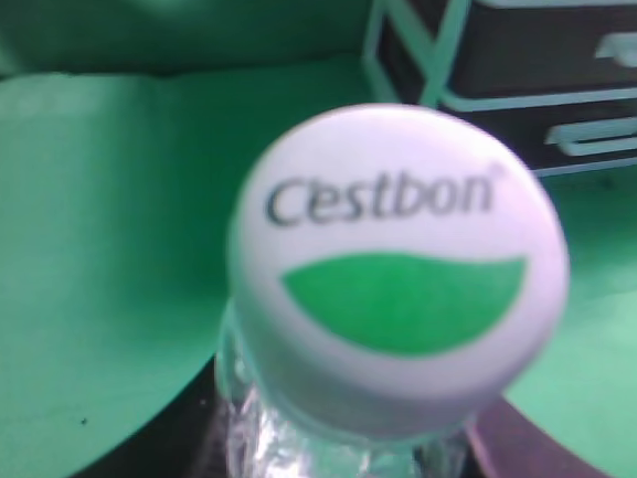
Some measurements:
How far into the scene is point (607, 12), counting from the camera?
~16.8 inches.
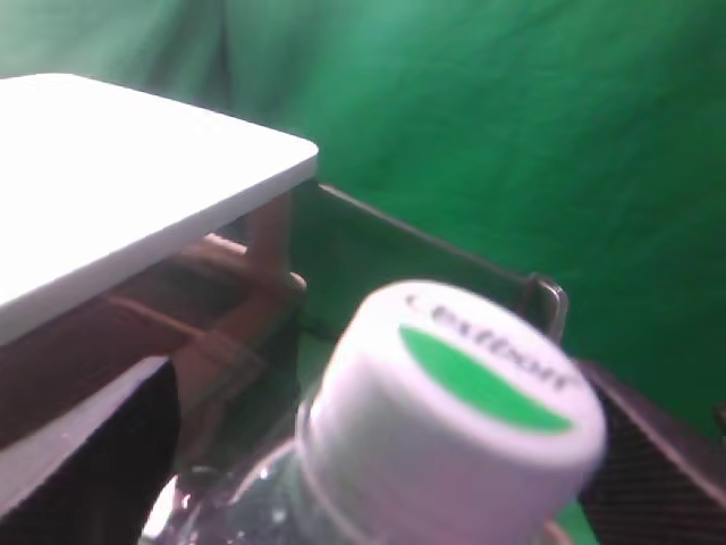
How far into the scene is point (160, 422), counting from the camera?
~4.3 inches.
